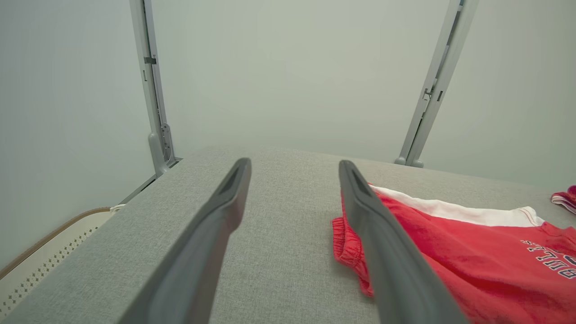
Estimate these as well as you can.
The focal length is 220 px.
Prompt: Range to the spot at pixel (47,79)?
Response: 44 cm

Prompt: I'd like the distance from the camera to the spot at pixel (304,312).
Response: 21 cm

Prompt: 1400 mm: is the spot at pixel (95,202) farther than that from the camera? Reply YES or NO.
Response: NO

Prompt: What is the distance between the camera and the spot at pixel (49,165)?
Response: 47 cm

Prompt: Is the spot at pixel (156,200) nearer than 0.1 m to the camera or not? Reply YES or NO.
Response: NO

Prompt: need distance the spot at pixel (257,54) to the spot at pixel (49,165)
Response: 64 cm

